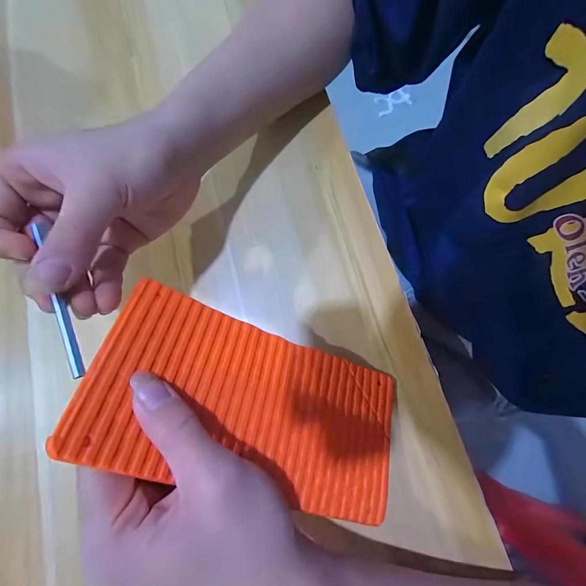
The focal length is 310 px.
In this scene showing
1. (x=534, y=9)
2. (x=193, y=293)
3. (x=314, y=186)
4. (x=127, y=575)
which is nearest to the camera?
(x=127, y=575)

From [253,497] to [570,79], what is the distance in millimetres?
279

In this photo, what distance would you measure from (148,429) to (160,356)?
1.58 inches

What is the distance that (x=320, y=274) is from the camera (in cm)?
27.3

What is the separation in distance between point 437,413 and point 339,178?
0.721 ft

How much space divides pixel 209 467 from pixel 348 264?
7.58 inches

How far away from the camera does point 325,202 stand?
0.291 m

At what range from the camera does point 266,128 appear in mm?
273

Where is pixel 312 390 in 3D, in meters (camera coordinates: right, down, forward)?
(0.013, 0.068, 0.213)

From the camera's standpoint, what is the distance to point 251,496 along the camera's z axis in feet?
0.460

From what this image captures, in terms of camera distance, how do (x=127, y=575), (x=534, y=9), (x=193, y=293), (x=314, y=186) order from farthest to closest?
(x=314, y=186), (x=193, y=293), (x=534, y=9), (x=127, y=575)

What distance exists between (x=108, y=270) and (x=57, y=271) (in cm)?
3.5

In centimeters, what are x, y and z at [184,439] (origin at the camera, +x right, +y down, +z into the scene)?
(-5.0, 6.7, 14.2)

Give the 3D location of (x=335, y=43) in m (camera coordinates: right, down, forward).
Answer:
(0.037, -0.220, 0.271)

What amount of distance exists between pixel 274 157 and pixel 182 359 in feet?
0.699

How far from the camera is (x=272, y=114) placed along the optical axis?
0.269 m

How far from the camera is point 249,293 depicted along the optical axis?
26.2cm

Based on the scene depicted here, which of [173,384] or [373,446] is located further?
[373,446]

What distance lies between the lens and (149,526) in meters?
0.131

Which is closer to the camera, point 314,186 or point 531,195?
point 531,195

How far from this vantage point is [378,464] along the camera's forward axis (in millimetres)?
210

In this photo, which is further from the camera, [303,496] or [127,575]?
[303,496]

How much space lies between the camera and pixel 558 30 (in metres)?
0.167
